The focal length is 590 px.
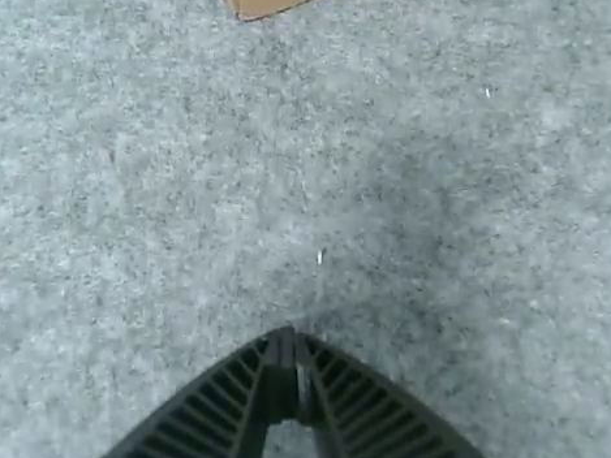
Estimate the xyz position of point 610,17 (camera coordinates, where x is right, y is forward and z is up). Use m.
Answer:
(0.110, 0.210, 0.076)

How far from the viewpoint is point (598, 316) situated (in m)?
0.17

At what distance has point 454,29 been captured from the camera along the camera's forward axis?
207 mm

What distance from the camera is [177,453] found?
0.299ft

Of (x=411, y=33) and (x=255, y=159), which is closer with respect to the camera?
(x=255, y=159)

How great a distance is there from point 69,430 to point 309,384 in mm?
77

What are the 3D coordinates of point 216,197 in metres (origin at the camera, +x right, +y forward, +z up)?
(-0.027, 0.180, 0.010)

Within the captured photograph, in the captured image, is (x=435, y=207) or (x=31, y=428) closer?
(x=31, y=428)

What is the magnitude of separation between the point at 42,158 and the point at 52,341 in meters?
0.06

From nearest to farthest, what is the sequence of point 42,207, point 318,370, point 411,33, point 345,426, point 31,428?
point 345,426 < point 318,370 < point 31,428 < point 42,207 < point 411,33

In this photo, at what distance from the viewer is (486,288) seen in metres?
0.17

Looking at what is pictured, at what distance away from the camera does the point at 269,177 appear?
0.18 metres

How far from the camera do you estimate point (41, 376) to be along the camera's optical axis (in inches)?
6.28

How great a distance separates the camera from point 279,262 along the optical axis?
17.3 cm

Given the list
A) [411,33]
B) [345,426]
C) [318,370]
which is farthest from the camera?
[411,33]

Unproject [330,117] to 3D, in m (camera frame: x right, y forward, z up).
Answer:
(0.008, 0.192, 0.036)

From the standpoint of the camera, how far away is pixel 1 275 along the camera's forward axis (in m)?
0.17

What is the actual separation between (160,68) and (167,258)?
0.07 metres

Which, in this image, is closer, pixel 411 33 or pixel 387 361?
pixel 387 361

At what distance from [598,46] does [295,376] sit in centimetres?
16.6

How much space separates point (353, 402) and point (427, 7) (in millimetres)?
159

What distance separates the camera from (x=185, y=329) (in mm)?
165

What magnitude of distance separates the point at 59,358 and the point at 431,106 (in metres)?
0.14
